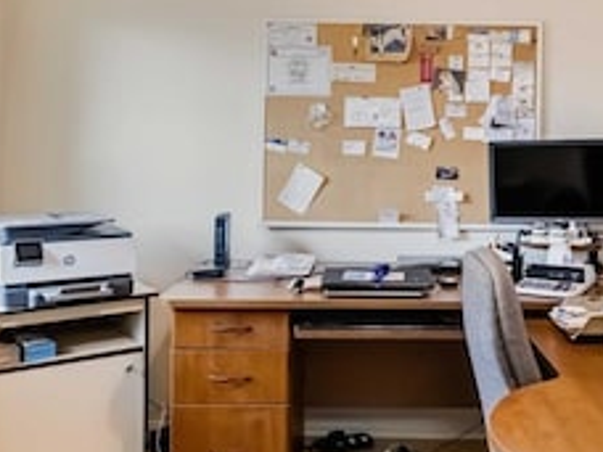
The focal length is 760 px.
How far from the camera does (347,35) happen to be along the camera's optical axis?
3.17 m

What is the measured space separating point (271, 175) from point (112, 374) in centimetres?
100

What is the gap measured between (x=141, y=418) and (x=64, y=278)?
2.01ft

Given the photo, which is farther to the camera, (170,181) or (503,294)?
(170,181)

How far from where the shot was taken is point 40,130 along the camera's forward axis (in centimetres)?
341

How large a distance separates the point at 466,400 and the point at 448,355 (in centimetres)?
21

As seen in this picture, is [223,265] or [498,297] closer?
[498,297]

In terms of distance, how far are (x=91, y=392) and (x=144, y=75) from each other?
1324mm

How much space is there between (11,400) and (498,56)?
88.2 inches

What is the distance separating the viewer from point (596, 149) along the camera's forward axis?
274 cm

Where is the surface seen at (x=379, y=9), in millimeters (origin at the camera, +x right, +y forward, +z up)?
(342, 3145, 932)

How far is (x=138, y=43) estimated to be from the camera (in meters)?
3.32

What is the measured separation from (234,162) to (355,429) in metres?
1.27

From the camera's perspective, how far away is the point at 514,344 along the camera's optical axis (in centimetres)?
179

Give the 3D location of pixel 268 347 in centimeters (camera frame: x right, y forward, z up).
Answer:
(-10, 266, -40)

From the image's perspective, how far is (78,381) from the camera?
112 inches

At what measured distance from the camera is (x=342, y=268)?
3018 millimetres

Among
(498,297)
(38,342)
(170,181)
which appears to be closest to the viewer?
(498,297)

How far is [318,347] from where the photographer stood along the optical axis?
3298 mm

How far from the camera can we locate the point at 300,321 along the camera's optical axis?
2.72m

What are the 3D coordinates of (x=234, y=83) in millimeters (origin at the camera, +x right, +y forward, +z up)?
(-275, 3278, 624)

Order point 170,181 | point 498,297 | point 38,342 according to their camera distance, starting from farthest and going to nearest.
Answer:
point 170,181
point 38,342
point 498,297
